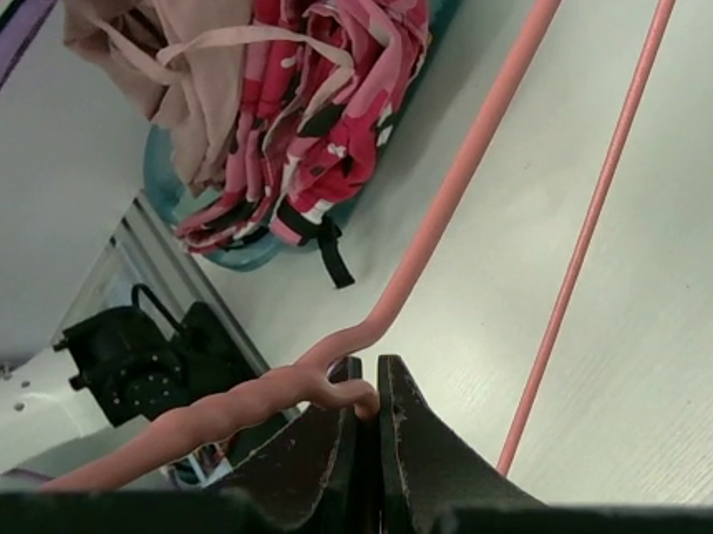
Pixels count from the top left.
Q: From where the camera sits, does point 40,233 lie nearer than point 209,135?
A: no
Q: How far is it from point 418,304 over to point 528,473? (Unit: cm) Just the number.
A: 15.1
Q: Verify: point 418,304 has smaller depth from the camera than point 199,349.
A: yes
